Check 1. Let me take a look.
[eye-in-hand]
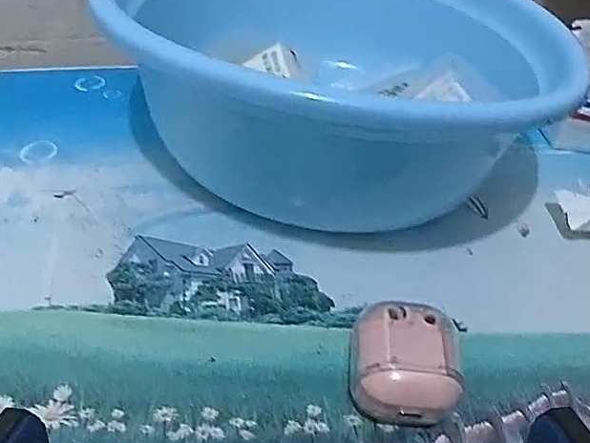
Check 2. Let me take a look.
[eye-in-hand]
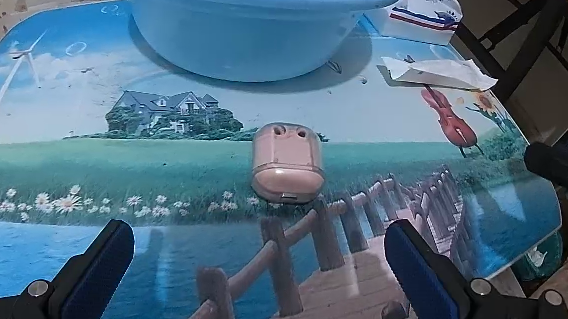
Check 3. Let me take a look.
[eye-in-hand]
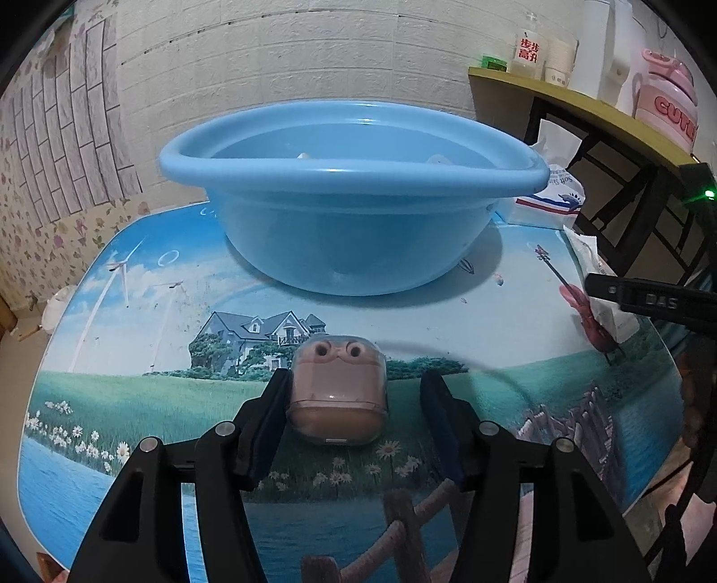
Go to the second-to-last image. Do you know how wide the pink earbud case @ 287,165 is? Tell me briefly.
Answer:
Best guess: 3.7 centimetres.
